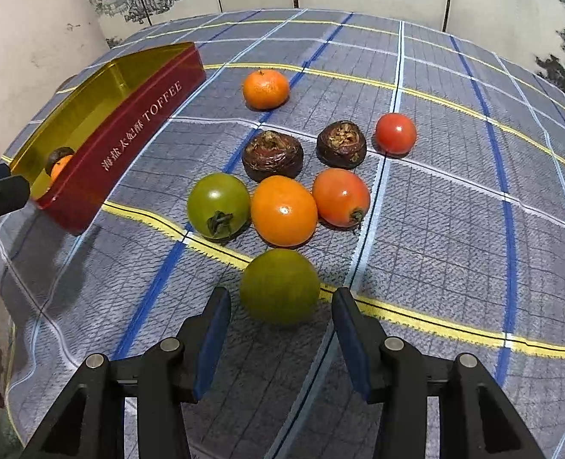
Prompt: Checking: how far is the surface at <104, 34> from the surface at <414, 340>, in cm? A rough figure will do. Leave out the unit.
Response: 214

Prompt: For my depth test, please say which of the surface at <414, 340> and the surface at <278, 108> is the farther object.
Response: surface at <278, 108>

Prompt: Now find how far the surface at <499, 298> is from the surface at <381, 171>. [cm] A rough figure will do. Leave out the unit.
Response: 12

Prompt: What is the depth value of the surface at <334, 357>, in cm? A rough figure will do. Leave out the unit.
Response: 12

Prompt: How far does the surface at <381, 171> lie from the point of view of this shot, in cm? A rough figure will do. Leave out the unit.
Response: 17

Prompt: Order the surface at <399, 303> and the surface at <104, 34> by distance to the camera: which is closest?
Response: surface at <399, 303>

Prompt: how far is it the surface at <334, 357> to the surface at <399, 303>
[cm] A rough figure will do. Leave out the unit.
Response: 4

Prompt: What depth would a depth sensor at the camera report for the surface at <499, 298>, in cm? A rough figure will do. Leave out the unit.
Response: 12

